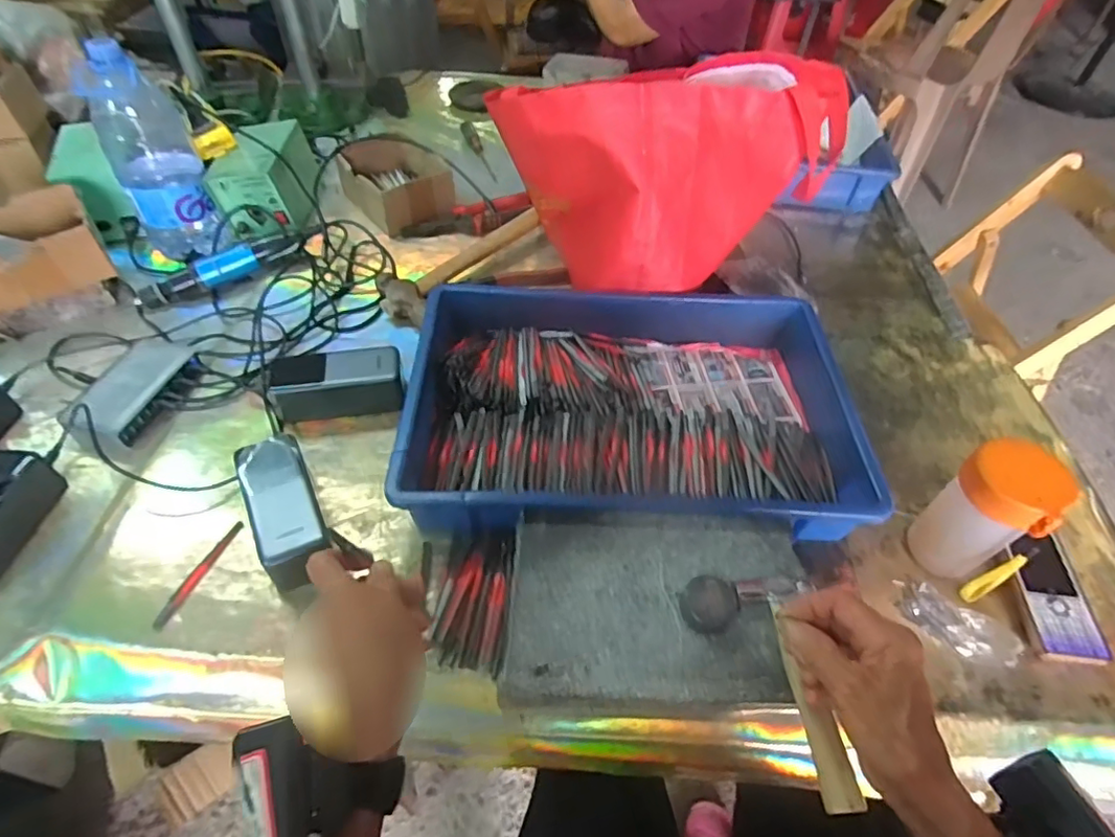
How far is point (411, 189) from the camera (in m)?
0.84
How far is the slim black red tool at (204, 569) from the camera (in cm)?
50.2
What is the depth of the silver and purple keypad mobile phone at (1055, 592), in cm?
51.1
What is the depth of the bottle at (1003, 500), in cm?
48.5
